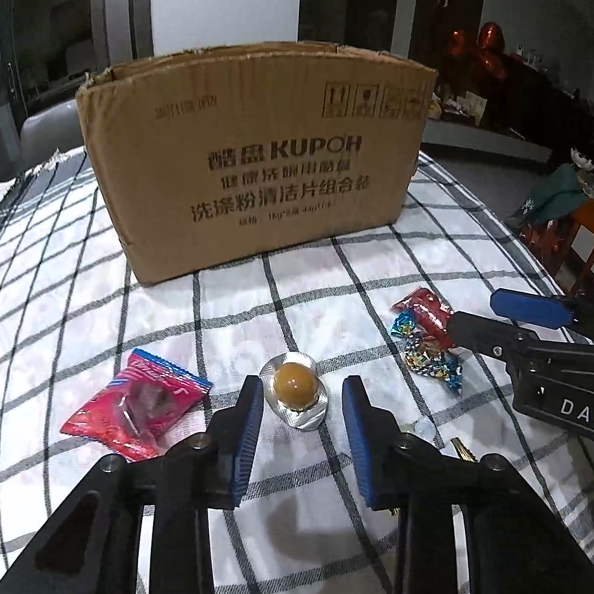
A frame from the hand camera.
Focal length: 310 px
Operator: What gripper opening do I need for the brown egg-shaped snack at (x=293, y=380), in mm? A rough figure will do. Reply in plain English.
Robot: About 26mm, judging by the image.
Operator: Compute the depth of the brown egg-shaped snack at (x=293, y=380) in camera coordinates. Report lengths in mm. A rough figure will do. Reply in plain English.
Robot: 161mm from the camera.
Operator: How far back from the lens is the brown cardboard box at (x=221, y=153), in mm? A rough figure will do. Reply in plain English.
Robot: Estimated at 157mm.
